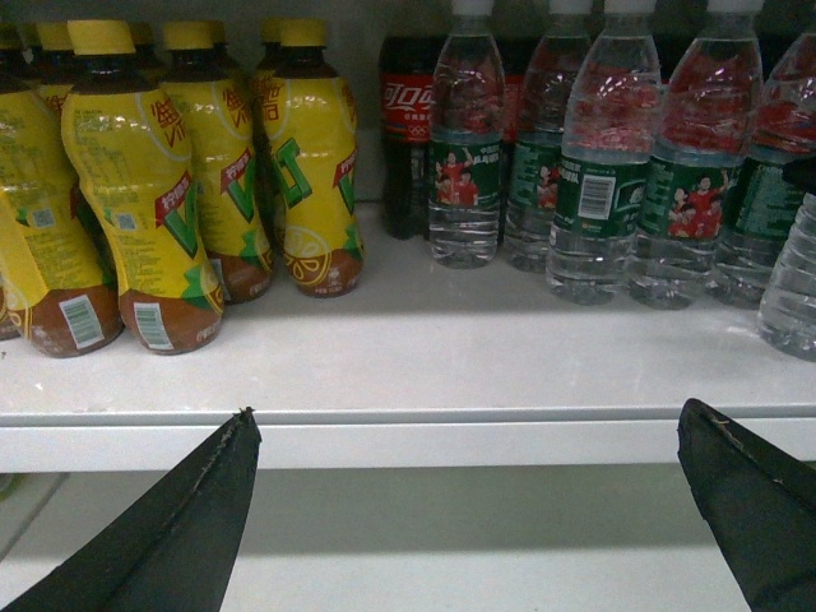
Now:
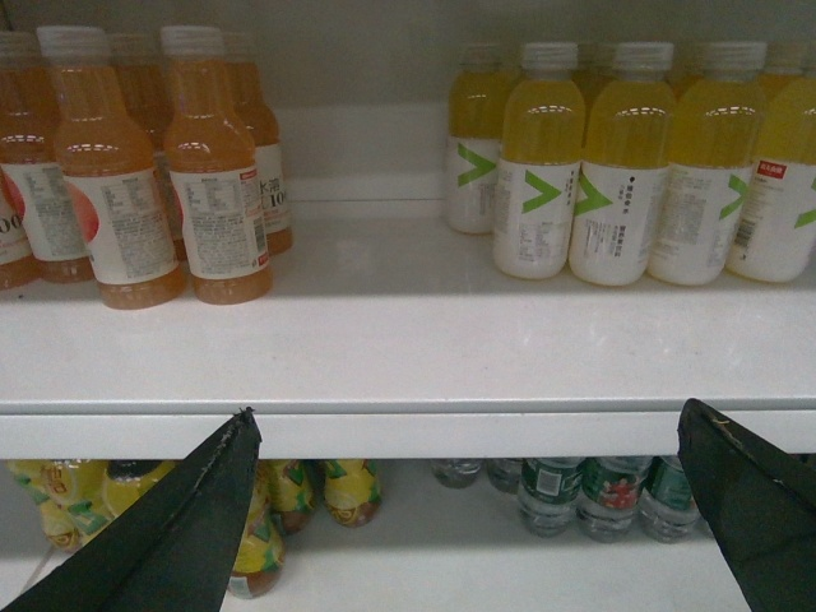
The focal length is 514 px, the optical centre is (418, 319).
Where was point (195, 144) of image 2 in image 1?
out of view
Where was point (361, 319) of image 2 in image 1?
out of view
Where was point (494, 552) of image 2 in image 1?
[517, 319]
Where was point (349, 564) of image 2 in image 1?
[315, 327]
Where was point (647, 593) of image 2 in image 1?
[736, 352]
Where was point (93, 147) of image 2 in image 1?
out of view
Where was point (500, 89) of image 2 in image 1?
out of view
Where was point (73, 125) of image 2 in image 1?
out of view
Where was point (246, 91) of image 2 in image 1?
out of view
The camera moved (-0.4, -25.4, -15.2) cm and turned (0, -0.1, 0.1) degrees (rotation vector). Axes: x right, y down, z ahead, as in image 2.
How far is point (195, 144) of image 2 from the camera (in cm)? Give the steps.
Match in image 1: out of view, so can't triangulate
Depth by eye ~ 35.5 cm
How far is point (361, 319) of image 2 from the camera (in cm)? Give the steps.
Match in image 1: out of view, so can't triangulate
Depth by eye ~ 38.8 cm
